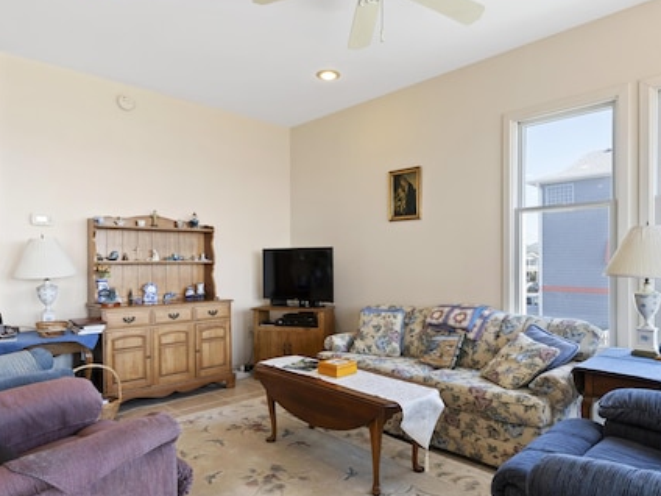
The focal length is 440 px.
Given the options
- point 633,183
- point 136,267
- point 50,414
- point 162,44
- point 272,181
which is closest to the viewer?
point 50,414

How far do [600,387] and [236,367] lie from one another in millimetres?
3670

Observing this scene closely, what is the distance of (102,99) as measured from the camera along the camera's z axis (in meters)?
4.09

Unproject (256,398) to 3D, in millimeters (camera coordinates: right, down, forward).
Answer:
(-671, 1383, 4051)

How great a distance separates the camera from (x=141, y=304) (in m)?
4.04

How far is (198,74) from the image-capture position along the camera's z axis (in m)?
3.95

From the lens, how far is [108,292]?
13.1 feet

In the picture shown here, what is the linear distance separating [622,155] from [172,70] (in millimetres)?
3525

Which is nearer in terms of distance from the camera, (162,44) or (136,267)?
(162,44)

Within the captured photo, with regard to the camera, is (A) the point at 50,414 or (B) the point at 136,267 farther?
(B) the point at 136,267

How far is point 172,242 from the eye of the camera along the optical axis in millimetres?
4562

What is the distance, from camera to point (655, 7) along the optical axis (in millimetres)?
2753

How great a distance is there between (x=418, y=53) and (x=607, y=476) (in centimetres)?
317

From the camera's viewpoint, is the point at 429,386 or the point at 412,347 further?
the point at 412,347

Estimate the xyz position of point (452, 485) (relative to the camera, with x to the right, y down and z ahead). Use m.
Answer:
(0.68, 1.33, 2.40)

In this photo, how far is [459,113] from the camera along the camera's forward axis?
3.80 m

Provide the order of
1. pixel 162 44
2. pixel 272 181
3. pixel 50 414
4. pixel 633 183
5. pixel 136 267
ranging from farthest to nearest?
1. pixel 272 181
2. pixel 136 267
3. pixel 162 44
4. pixel 633 183
5. pixel 50 414

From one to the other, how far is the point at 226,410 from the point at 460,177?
279 centimetres

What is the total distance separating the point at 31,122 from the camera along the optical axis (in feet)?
12.3

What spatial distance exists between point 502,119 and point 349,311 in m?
2.40

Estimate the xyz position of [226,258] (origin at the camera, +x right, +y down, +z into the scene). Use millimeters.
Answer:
(-1122, 118, 4904)

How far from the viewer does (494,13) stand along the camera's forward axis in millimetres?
2915

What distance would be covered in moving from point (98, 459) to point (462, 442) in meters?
2.13
